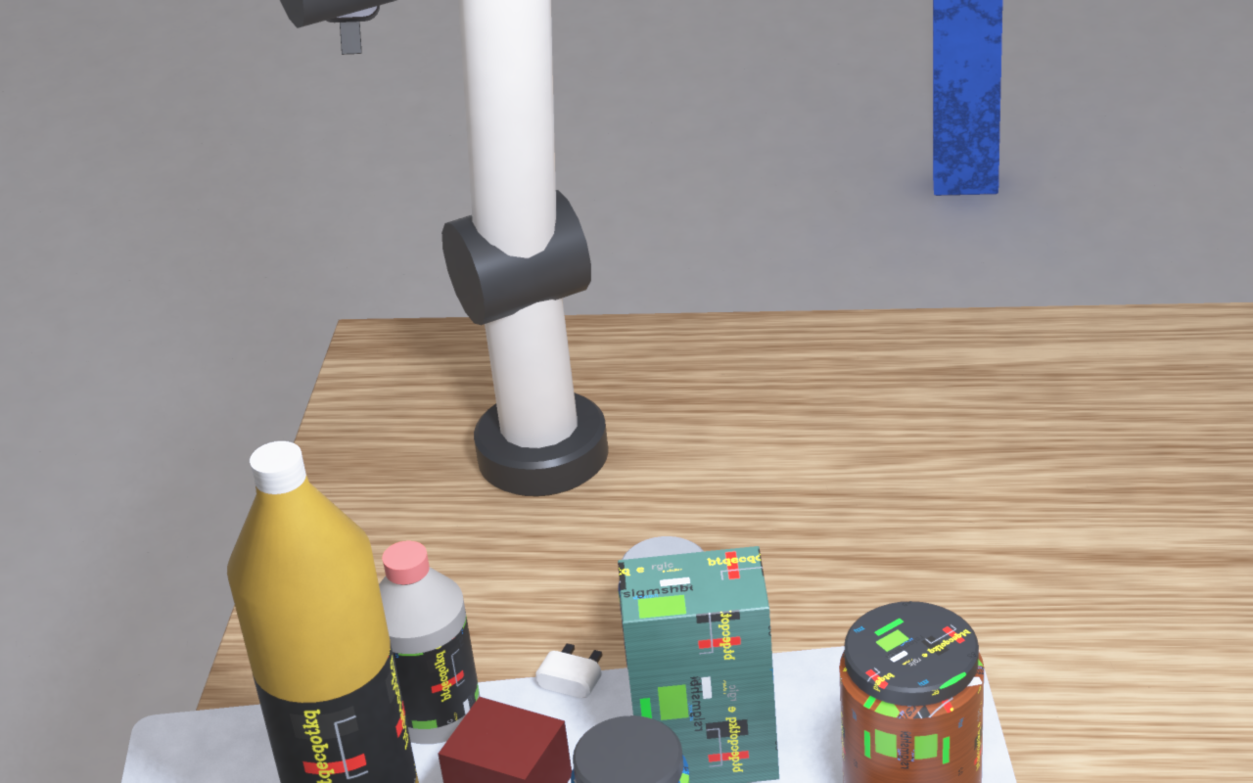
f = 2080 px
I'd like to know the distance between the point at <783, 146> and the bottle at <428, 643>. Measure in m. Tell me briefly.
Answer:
Roughly 2.52 metres in a straight line.
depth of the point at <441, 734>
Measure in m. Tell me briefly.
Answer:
That's 1.45 metres.
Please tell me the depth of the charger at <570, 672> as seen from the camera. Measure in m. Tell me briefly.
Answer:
Approximately 1.47 metres.
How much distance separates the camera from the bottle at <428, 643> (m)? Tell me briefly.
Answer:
That's 1.40 metres.
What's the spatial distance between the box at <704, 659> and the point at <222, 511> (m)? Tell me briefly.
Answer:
I'd say 1.85 metres.
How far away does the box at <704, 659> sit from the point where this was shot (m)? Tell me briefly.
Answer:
About 1.33 metres from the camera.
